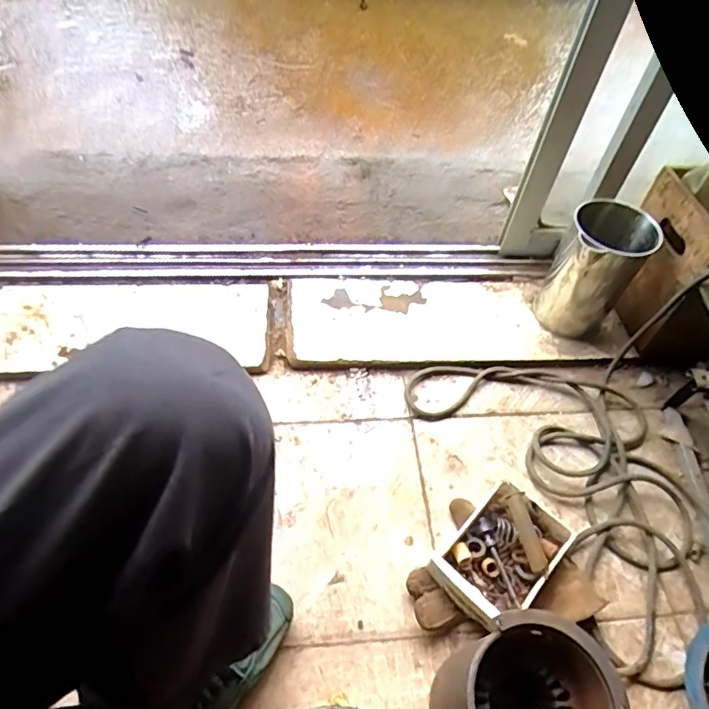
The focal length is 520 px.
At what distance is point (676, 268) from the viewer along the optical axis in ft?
2.794

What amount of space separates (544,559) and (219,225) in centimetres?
82.7

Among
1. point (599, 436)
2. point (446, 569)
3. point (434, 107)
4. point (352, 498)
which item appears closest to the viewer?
point (446, 569)

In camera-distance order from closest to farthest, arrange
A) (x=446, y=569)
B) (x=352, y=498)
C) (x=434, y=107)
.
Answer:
(x=446, y=569), (x=352, y=498), (x=434, y=107)

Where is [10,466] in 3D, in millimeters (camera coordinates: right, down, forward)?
(-167, 55, 255)

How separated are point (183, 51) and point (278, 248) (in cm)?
59.0

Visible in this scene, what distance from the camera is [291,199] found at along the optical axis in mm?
1072

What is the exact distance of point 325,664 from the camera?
630 mm

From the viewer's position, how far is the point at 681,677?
0.647 metres

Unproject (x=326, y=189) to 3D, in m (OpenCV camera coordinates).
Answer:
(-0.058, -0.344, 1.089)

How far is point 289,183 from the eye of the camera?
42.28 inches

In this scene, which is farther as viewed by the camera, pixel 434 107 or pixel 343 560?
pixel 434 107

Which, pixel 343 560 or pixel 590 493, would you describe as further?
pixel 590 493

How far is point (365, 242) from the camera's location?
107.3cm

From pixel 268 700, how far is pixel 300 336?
53.7cm

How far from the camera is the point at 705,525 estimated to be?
77.3cm

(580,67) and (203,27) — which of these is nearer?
(580,67)

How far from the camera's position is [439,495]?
0.773 m

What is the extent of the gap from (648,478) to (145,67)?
1.288 metres

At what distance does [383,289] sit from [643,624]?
2.156 feet

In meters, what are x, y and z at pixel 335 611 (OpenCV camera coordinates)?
(-0.024, 0.328, 0.669)

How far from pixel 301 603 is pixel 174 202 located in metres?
0.774

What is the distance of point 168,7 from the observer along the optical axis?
128.1cm
